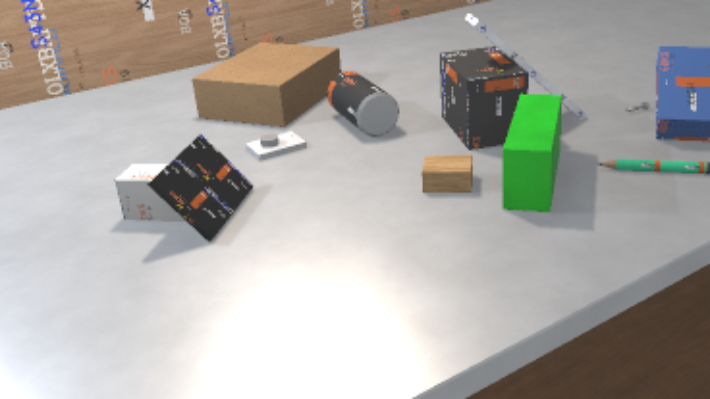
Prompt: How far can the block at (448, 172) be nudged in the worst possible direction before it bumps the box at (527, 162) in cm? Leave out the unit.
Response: 4.3

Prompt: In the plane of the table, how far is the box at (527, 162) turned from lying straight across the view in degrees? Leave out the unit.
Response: 73

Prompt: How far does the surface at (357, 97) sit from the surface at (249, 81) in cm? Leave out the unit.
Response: 17.9

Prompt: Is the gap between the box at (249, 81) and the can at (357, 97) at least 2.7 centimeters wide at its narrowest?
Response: yes

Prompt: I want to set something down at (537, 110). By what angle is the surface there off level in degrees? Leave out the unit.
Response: 0

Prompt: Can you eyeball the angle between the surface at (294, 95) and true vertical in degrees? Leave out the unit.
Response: 0

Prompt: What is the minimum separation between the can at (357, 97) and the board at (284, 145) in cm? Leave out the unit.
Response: 7.3

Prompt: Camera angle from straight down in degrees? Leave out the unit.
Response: 63

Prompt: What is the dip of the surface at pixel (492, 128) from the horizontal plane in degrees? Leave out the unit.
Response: 90

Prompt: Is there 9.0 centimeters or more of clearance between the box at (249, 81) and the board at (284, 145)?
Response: no

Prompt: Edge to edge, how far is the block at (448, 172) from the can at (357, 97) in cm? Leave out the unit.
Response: 14.7

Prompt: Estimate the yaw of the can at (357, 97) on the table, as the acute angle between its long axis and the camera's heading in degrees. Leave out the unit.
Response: 20

